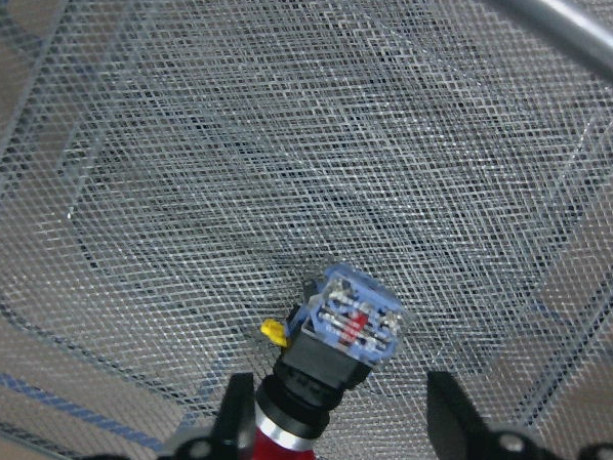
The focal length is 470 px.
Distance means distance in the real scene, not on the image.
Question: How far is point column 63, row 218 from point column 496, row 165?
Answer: About 30.7 centimetres

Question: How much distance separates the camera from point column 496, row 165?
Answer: About 33.5 centimetres

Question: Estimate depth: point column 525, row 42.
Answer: About 31.7 centimetres

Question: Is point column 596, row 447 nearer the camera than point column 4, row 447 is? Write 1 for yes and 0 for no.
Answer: 1

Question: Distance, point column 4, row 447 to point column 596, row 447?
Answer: About 41.7 centimetres

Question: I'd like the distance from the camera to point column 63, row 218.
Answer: About 33.1 centimetres

